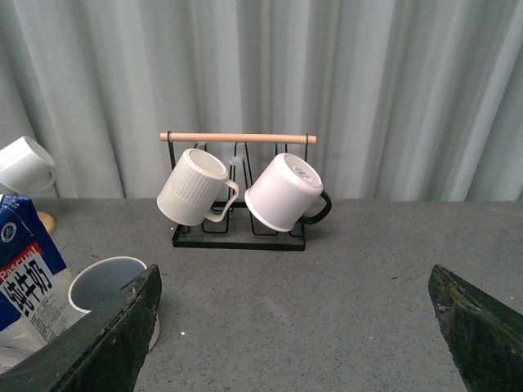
Q: Please say distance from gripper finger tip until the cup at <110, 286>.
Options: 25.6 cm | 50.6 cm | 36.0 cm
A: 36.0 cm
